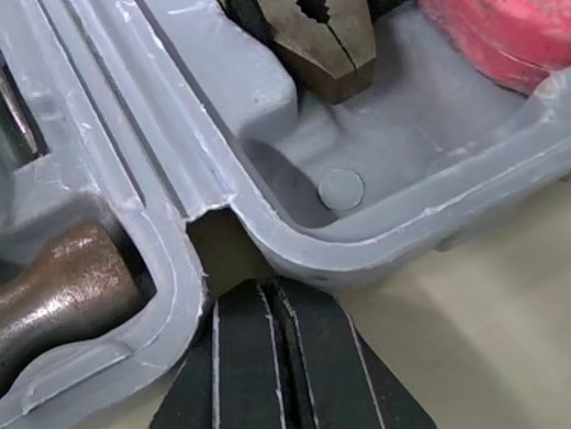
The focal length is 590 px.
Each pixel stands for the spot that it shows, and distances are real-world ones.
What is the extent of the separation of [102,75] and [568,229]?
0.278 feet

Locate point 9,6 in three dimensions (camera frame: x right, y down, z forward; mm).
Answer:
(-54, -41, 113)

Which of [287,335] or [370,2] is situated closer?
[287,335]

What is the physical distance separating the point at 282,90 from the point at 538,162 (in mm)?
41

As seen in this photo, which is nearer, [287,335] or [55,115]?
[287,335]

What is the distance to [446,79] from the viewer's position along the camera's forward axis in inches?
4.47

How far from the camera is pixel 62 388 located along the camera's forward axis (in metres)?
0.077

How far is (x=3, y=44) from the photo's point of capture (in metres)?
0.110

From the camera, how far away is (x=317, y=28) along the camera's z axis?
10.7 centimetres

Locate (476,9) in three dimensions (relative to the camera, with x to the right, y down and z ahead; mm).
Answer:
(32, -34, 107)

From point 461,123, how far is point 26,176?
7.8 centimetres

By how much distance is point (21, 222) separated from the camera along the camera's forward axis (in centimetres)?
9.8

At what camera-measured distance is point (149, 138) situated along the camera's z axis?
0.098 m

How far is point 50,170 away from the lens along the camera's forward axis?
0.102 m

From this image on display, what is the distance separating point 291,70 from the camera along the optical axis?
0.109 m

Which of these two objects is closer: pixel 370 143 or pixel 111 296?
pixel 111 296

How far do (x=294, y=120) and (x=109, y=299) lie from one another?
1.75 inches

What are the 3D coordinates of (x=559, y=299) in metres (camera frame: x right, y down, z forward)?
(0.045, 0.014, 0.103)

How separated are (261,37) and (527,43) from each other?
0.043 m

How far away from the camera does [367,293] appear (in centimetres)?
10.3

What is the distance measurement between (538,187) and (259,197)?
40 mm
